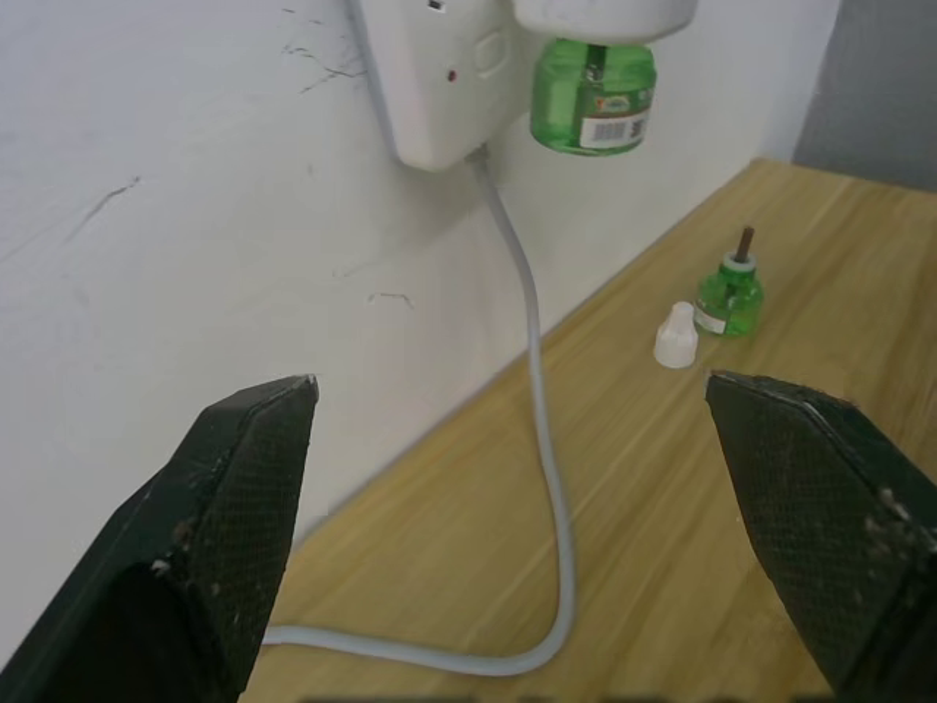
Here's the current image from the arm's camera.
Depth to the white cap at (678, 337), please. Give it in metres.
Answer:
0.380 m, roughly.
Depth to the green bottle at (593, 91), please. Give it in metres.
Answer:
0.197 m, roughly.
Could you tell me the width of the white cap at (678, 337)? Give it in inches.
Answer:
roughly 1.0 in
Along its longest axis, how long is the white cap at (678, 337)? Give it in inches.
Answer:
Around 1.8 in long.
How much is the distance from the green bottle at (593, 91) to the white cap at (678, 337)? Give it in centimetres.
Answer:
roughly 22.3 cm
